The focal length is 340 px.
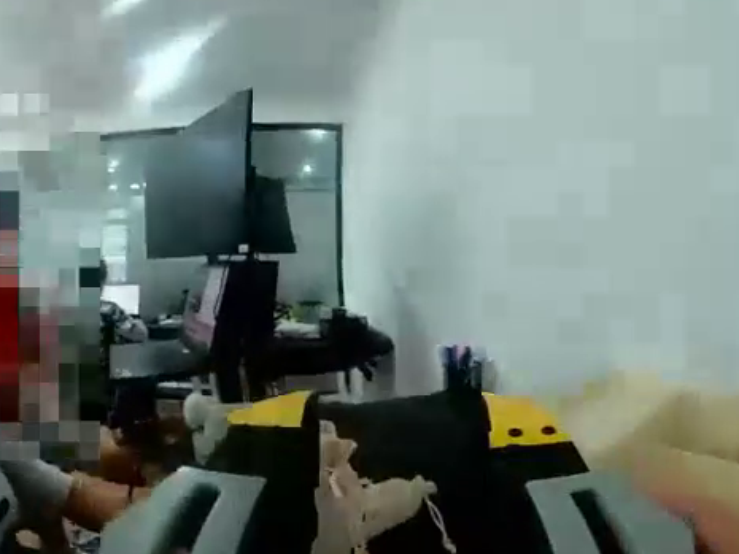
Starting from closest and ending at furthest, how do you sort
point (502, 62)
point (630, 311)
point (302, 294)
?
point (630, 311), point (502, 62), point (302, 294)

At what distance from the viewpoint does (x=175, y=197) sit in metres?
0.80

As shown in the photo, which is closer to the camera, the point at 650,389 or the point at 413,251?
the point at 650,389

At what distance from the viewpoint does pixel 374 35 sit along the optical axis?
1.57 metres

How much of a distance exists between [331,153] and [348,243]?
2.790 feet

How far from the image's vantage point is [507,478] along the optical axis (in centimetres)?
6.3

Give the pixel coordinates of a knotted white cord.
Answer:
[436,511]

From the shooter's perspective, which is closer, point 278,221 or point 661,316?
point 661,316

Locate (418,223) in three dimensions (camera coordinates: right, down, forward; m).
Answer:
(0.169, -0.185, 1.137)

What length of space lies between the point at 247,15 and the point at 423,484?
2.09 metres

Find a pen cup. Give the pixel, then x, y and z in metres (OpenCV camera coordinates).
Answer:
(460,365), at (0.202, 0.207, 0.732)

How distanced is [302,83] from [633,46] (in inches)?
88.17

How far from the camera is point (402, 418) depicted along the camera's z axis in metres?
0.68

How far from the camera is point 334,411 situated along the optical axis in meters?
0.73

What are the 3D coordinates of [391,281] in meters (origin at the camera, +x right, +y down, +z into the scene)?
(0.096, 0.021, 1.468)

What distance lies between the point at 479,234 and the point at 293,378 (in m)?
2.12

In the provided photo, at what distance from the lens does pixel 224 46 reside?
1.58 meters

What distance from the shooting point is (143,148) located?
2297 mm

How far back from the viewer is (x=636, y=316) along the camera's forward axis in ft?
1.17

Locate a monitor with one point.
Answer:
(197, 192)
